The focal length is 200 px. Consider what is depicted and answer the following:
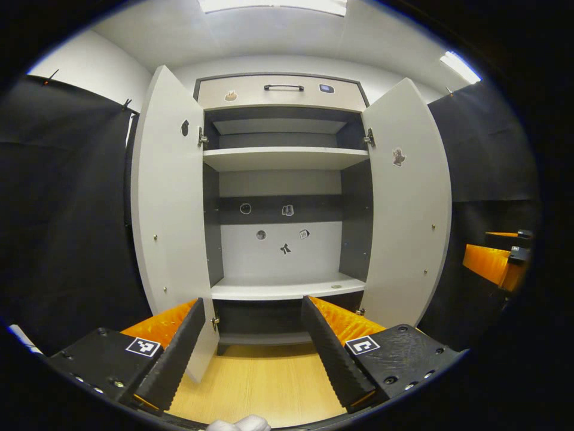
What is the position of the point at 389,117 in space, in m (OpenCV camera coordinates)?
(0.243, -0.246, 0.335)

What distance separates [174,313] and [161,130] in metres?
0.28

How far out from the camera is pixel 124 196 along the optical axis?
2.310 feet

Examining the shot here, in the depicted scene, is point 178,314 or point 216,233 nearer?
point 178,314

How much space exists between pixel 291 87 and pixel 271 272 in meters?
0.69

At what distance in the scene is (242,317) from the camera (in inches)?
21.56

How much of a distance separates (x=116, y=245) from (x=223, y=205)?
2.093 feet

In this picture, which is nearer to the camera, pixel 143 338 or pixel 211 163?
pixel 143 338

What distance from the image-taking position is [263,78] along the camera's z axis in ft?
1.26

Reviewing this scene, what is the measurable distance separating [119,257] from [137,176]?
2.791ft

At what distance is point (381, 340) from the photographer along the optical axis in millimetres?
67

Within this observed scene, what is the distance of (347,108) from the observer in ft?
1.35

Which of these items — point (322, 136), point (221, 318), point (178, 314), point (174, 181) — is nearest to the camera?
point (178, 314)

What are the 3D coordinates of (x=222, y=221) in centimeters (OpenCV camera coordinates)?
(-22.5, 2.5, 64.3)

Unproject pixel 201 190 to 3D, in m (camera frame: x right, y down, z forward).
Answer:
(-0.202, -0.070, 0.417)

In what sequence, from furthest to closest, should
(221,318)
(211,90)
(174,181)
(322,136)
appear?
(322,136), (221,318), (211,90), (174,181)

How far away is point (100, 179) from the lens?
0.56 m

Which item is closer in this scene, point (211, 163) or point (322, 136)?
point (211, 163)

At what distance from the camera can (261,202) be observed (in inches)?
26.08

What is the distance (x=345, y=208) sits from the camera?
65.5 centimetres

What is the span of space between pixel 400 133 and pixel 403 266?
31.0 centimetres

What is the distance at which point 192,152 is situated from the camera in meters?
0.35

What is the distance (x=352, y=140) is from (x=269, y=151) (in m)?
0.29
